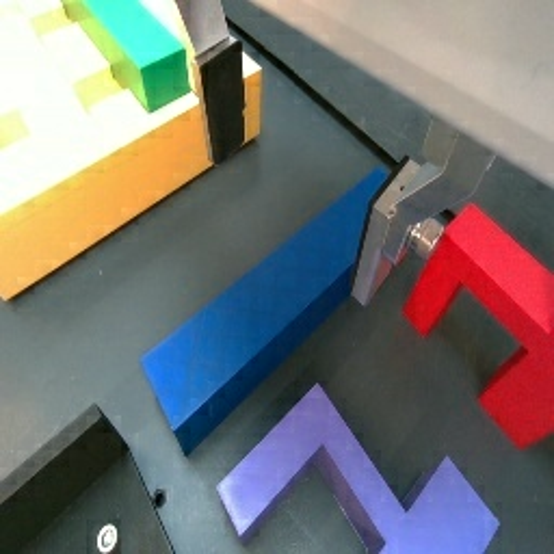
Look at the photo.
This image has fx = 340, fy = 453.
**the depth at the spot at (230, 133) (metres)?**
It's roughly 0.176 metres from the lens.

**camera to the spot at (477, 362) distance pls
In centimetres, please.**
The depth is 23.0 centimetres.

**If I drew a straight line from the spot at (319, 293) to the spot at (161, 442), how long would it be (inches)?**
Looks like 4.5 inches.

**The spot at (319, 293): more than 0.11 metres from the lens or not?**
Yes.

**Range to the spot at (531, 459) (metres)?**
It's roughly 0.203 metres from the lens.

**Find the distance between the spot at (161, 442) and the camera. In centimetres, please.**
19.8 centimetres or so.

